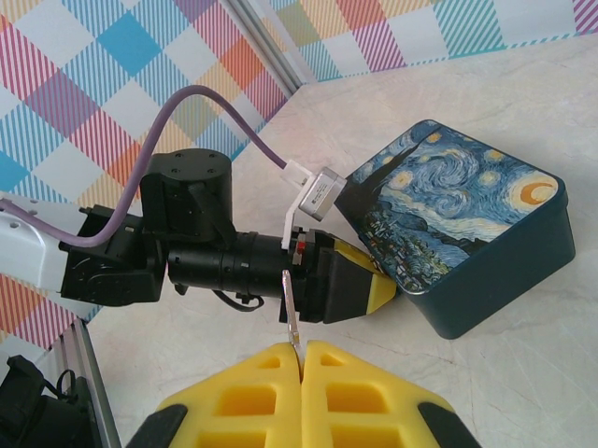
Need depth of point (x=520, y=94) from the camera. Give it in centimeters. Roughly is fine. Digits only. 43
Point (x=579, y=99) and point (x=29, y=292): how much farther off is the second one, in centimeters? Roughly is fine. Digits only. 33
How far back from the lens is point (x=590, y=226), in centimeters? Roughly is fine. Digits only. 29
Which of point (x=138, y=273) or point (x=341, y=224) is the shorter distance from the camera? point (x=138, y=273)
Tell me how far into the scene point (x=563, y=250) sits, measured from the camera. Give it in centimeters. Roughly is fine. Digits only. 27
